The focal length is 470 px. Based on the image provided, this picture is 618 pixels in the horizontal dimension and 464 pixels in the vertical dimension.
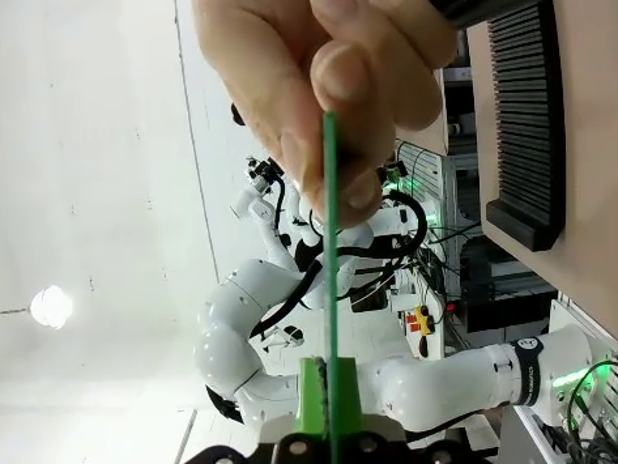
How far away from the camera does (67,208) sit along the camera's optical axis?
4.84 metres

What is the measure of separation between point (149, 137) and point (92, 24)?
1.41 metres

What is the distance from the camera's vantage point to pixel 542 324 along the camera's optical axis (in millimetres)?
2148

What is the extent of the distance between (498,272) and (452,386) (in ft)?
4.81

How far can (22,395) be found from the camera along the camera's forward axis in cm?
426.7

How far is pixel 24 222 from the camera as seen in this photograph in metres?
4.79

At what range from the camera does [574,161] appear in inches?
20.43

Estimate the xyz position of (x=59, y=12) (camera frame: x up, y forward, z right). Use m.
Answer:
(2.371, 4.160, -2.654)

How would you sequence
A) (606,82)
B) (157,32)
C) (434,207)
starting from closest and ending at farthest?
1. (606,82)
2. (434,207)
3. (157,32)

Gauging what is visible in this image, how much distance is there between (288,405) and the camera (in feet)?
2.53

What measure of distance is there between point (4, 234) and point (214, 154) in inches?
107.99

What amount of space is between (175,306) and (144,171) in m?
1.62

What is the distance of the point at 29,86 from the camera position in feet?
14.29

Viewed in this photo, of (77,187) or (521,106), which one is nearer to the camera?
(521,106)

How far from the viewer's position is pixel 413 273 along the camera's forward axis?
7.851 ft

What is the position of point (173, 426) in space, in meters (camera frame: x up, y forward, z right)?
(-1.669, 3.710, -1.181)

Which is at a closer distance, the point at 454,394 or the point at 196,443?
the point at 454,394

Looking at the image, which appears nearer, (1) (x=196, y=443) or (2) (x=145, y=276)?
(1) (x=196, y=443)

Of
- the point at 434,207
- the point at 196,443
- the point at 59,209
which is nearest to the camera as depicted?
the point at 434,207

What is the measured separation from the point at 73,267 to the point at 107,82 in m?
2.15

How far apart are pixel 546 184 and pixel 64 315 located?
357.4 cm

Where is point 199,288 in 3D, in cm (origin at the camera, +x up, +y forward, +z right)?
(-64.4, 532.8, -127.3)

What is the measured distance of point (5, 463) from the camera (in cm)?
323.2
